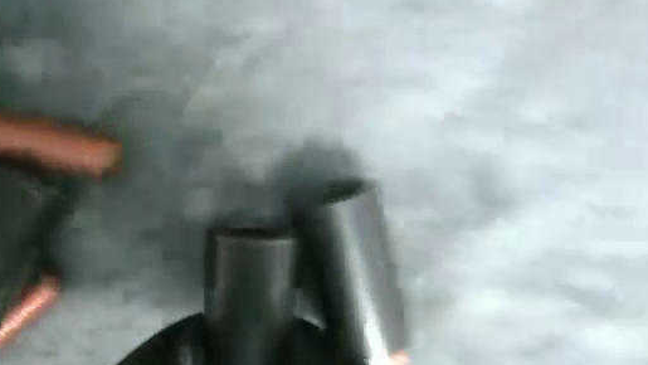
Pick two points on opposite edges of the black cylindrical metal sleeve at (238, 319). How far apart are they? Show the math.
Actual span ≈ 1.7 cm
Edge pixels: (206, 319), (292, 319)
Span in the image = 292 − 206 = 86 px
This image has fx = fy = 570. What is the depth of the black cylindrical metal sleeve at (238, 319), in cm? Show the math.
Depth = focal length × actual span ÷ span in the image = 570 × 1.7 ÷ 86 = 11.3 cm
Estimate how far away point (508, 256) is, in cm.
12.2
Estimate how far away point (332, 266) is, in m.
0.117
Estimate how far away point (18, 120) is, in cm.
11.6
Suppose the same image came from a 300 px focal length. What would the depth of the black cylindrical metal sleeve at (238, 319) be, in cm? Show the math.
Depth = focal length × actual span ÷ span in the image = 300 × 1.7 ÷ 86 = 5.9 cm
